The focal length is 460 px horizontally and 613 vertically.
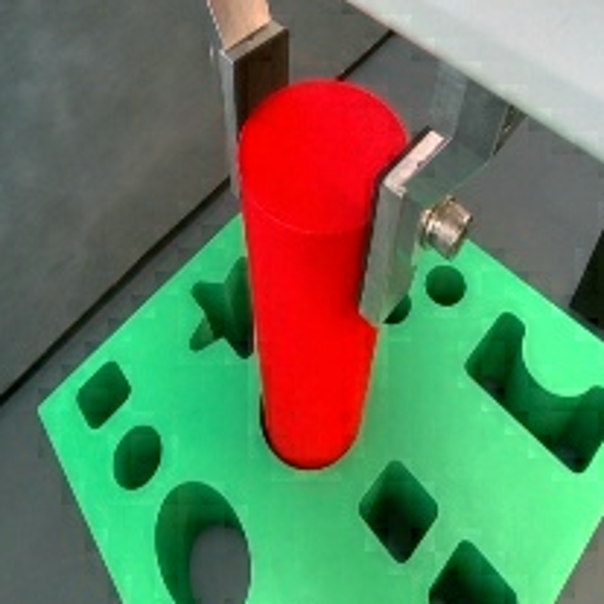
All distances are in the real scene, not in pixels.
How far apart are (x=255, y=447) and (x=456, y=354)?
107 millimetres

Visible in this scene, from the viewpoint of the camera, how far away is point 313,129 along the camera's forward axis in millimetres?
137

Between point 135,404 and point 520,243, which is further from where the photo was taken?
point 520,243

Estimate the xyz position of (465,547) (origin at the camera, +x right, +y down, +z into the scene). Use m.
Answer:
(0.072, 0.081, 0.199)

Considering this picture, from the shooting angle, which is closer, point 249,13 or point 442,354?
point 249,13

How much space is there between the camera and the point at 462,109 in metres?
0.101

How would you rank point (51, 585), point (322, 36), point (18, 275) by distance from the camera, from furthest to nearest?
point (322, 36), point (18, 275), point (51, 585)

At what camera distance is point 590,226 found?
33.2 centimetres

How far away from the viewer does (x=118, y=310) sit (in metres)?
0.345

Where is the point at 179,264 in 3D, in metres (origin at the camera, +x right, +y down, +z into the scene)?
(-0.097, -0.022, 0.360)

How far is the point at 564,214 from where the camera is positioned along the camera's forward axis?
0.339 meters

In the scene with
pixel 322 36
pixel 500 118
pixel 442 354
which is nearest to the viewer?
pixel 500 118

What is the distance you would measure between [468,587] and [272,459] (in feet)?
0.344

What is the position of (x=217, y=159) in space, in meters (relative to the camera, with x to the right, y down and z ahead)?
(-0.072, -0.091, 0.390)

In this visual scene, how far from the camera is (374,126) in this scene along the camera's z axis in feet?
0.452

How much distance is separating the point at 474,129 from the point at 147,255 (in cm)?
31.3

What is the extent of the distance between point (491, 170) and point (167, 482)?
0.300 meters

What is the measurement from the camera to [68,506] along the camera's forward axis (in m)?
0.277

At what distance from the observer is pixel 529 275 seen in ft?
1.045

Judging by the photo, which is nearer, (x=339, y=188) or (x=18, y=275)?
(x=339, y=188)

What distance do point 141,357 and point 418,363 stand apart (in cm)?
15.4

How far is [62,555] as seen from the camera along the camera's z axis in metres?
0.263

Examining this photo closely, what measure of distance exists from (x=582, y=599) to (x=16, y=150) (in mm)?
404
